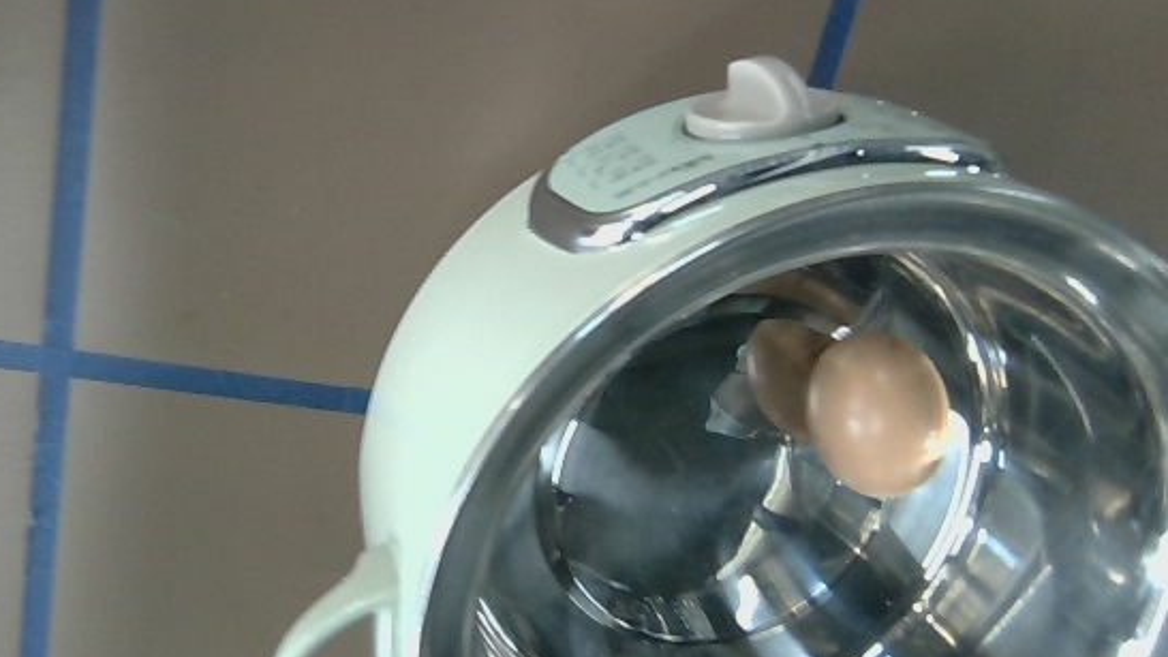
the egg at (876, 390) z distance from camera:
12 inches
